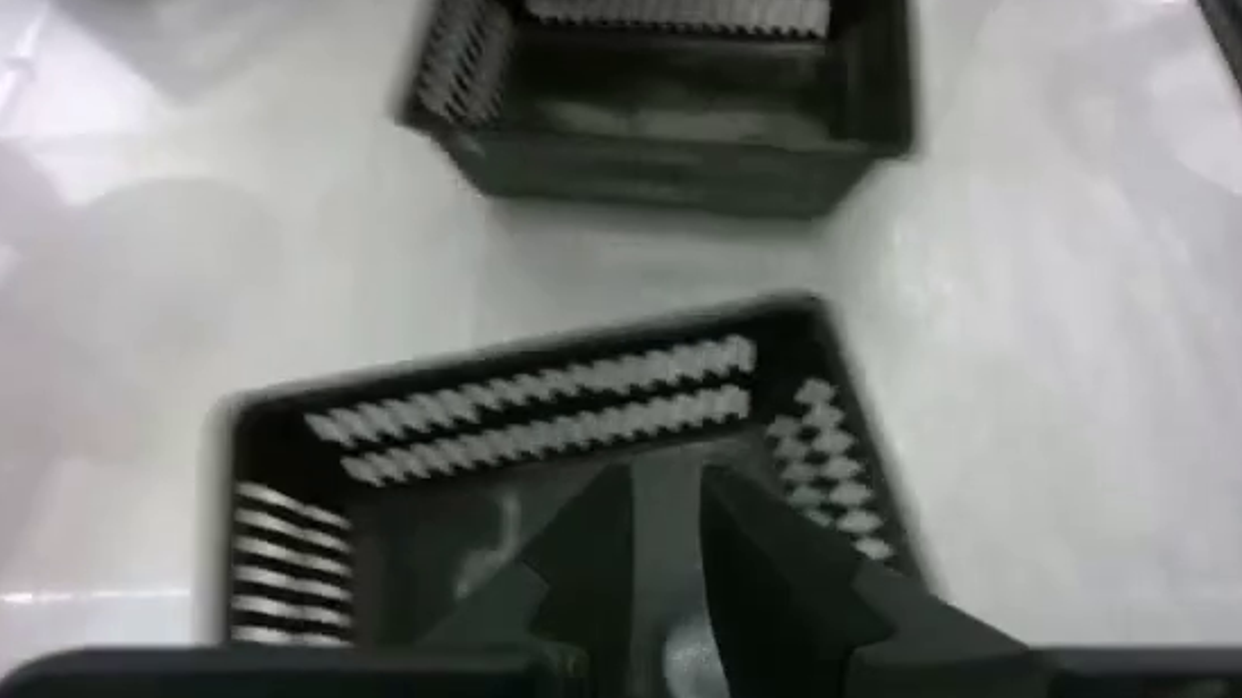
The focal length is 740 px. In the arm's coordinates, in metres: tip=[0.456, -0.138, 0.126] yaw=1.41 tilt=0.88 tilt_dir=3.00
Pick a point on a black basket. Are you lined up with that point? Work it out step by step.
Black basket: at (681, 78)
Going straight down, the gripper lands at: (645, 631)
Error right in the image ≈ 0.019 m
Error up in the image ≈ 0.206 m
Image right, in the arm's axes = (cos(yaw), sin(yaw)) = (cos(1.41), sin(1.41)) = (0.160, 0.987)
Image up, in the arm's axes = (-sin(yaw), cos(yaw)) = (-0.987, 0.160)
Move = error right · image right + error up · image up = 0.019 · (0.160, 0.987) + 0.206 · (-0.987, 0.160) = (-0.200, 0.052) m
New position = tip + move = (0.456, -0.138) + (-0.200, 0.052) = (0.256, -0.086) m
Distance to move = √((-0.200)² + 0.052²) = 0.207 m
Lined up (within 0.02 m)? 0.207 ≥ 0.02, so no
